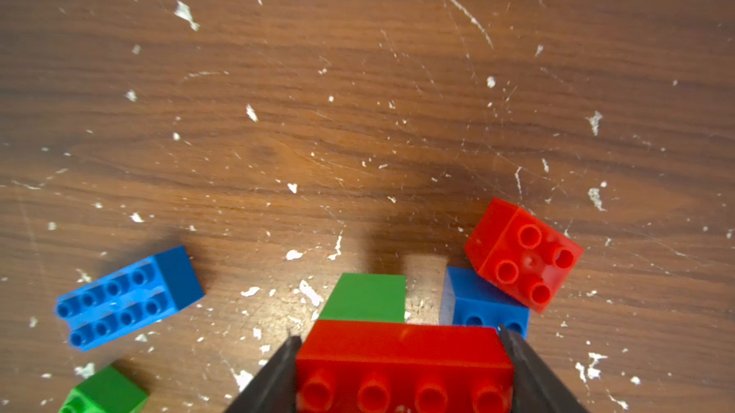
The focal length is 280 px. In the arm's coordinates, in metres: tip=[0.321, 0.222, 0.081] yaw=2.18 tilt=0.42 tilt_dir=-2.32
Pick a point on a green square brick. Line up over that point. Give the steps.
Green square brick: pixel (368, 296)
Going straight down, the gripper lands at: (395, 352)
Offset right in the image ≈ -0.013 m
Offset up in the image ≈ 0.010 m
Image right, in the arm's axes = (cos(yaw), sin(yaw)) = (cos(2.18), sin(2.18)) = (-0.572, 0.820)
Image up, in the arm's axes = (-sin(yaw), cos(yaw)) = (-0.820, -0.572)
Move = offset right × image right + offset up × image up = -0.013 × (-0.572, 0.820) + 0.010 × (-0.820, -0.572) = (-0.001, -0.016) m
New position = tip + move = (0.321, 0.222) + (-0.001, -0.016) = (0.320, 0.206) m
Distance to move = √((-0.001)² + (-0.016)²) = 0.016 m
Already lined up (within 0.02 m)? 0.016 < 0.02, so yes
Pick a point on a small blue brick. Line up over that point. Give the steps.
Small blue brick: pixel (144, 293)
Going straight down, the gripper lands at: (395, 352)
Offset right in the image ≈ -0.138 m
Offset up in the image ≈ -0.002 m
Image right, in the arm's axes = (cos(yaw), sin(yaw)) = (cos(2.18), sin(2.18)) = (-0.572, 0.820)
Image up, in the arm's axes = (-sin(yaw), cos(yaw)) = (-0.820, -0.572)
Move = offset right × image right + offset up × image up = -0.138 × (-0.572, 0.820) + (-0.002) × (-0.820, -0.572) = (0.081, -0.112) m
New position = tip + move = (0.321, 0.222) + (0.081, -0.112) = (0.402, 0.110) m
Distance to move = √(0.081² + (-0.112)²) = 0.138 m
Already lined up (within 0.02 m)? 0.138 ≥ 0.02, so no
